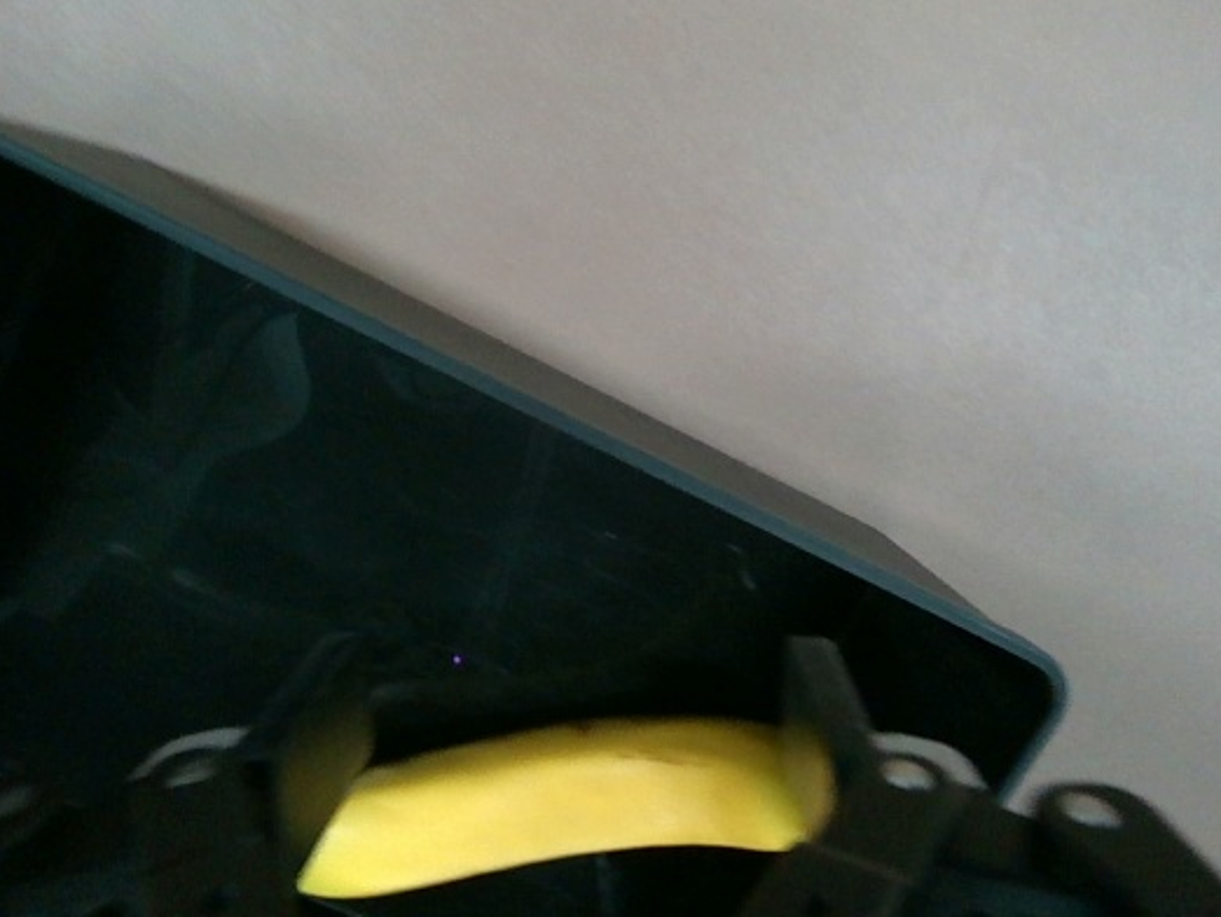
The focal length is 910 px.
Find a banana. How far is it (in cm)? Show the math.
Pixel: (611, 782)
Endpoints: (553, 727), (567, 855)
Apparent span = √((567 − 553)² + (855 − 727)²) = 129 px
Actual span ≈ 3.9 cm
Depth = focal length × actual span ÷ apparent span = 910 × 3.9 ÷ 129 = 27.5 cm
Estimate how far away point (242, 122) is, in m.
0.283
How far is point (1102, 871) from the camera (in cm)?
9.3
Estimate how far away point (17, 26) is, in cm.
27.4
